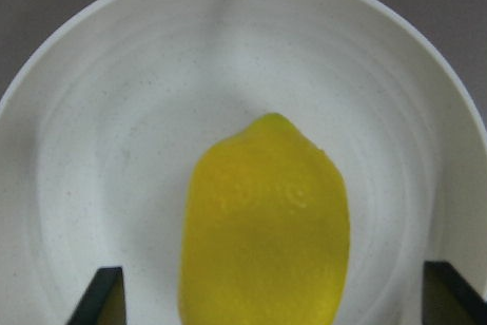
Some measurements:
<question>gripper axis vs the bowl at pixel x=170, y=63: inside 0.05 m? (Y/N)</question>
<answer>N</answer>
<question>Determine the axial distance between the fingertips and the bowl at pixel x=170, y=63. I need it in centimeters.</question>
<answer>4.3 cm</answer>
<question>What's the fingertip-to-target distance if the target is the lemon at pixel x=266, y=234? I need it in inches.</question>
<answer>0.9 in</answer>
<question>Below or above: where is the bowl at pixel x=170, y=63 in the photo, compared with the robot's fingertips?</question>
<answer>above</answer>
